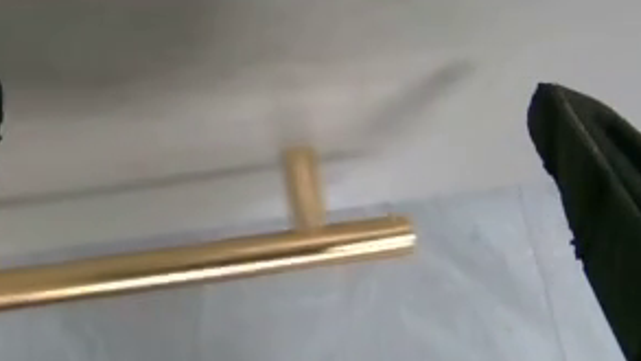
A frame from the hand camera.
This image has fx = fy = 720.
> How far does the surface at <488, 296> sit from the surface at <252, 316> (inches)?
8.0 inches.
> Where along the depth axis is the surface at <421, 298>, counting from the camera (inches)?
25.1 inches.
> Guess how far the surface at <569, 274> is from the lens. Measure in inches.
25.8 inches.
